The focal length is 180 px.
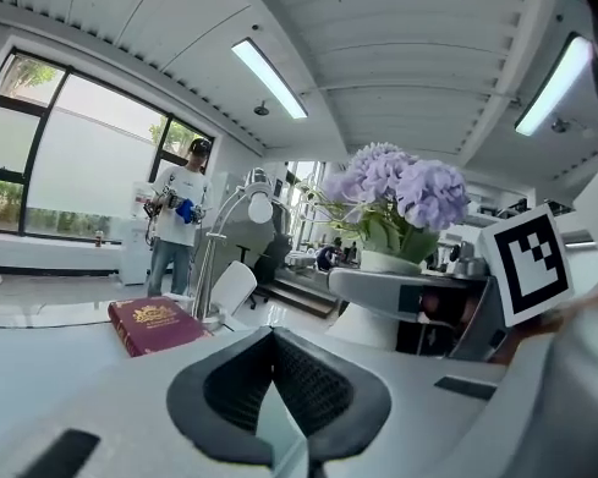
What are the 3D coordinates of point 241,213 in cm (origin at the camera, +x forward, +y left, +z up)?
(326.8, 105.3, 47.9)

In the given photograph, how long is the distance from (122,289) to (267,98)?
3.185 m

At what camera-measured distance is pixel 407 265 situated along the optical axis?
0.486 ft

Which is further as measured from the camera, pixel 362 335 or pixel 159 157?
pixel 159 157

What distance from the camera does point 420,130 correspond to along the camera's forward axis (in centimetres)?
223.7

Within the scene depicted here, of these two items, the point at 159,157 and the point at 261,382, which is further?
the point at 159,157

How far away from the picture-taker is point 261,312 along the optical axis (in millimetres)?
2271

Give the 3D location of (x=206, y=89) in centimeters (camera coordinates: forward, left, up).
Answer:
(203.1, 127.9, 220.5)

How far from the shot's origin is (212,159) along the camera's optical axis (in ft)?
9.537

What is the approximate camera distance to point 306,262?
4170mm

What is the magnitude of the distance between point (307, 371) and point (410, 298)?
84mm

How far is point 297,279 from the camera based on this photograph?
11.372 feet

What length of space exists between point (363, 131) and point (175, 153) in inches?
119.47

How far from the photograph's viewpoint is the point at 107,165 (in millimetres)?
1557

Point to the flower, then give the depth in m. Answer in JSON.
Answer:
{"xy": [387, 187], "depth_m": 0.118}

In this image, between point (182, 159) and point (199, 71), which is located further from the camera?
point (182, 159)

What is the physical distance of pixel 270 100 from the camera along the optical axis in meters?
2.275

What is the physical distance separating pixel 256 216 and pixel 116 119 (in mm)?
3015
